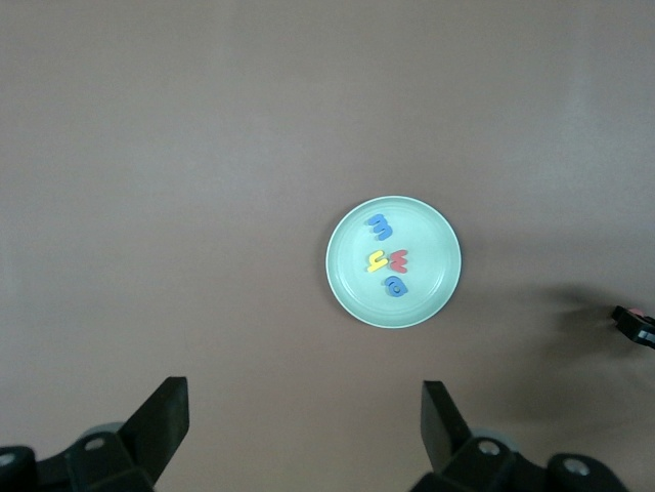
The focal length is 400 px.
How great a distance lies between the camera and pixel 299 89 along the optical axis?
0.596 meters

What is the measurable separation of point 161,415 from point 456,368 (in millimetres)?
580

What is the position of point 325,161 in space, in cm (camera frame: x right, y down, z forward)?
(-0.7, -13.6, 60.6)

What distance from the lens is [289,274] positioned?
2.065 ft

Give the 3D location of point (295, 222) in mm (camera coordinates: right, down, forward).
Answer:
(-55, -43, 620)

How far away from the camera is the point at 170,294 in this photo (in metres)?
0.645

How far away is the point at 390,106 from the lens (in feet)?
1.938

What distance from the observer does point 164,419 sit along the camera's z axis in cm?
12.8

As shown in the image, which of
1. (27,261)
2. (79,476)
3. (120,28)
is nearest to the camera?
(79,476)

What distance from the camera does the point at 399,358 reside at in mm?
634

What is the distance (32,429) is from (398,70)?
855 millimetres

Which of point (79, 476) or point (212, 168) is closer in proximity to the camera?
point (79, 476)

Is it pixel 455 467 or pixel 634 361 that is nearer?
pixel 455 467

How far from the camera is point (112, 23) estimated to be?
601mm

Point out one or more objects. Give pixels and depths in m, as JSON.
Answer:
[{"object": "green plate", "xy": [435, 297], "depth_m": 0.605}]

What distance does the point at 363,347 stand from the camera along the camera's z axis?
0.636 metres

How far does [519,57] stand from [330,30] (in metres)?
0.280

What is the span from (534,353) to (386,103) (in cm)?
44.9
